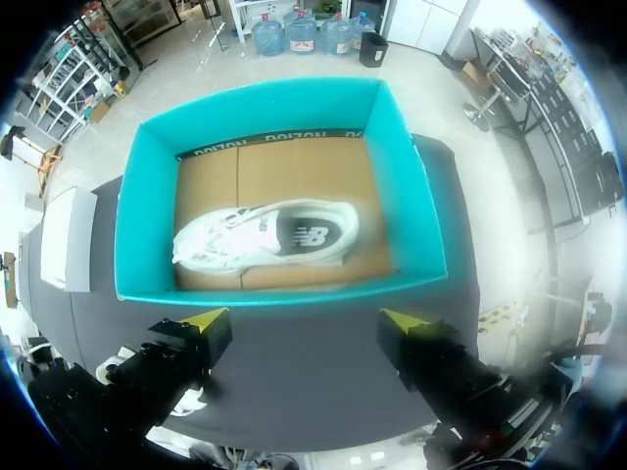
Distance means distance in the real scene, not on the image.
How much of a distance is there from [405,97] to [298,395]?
1928 millimetres

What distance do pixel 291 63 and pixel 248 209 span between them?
6.195 feet

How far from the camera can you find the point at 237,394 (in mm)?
300

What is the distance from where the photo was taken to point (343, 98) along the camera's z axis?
0.870 ft

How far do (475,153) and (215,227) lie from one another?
1935 mm

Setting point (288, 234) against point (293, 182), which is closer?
point (288, 234)

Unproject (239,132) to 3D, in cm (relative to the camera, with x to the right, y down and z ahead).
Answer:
(-12.3, -19.0, 32.7)

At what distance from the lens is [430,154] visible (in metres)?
0.370

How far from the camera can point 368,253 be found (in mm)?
333

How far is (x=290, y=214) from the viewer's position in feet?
0.913

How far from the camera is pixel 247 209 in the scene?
0.258 metres

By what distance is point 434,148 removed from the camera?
1.222 feet

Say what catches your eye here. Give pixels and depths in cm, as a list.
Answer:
- shoebox (279,109): 28.2 cm

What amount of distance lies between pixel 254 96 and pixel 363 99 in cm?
16.9

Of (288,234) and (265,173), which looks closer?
(288,234)

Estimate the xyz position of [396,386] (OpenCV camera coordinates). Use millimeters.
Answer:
(174, 290, 299)

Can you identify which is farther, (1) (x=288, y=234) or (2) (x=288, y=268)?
(2) (x=288, y=268)

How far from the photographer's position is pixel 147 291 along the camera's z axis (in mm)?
242
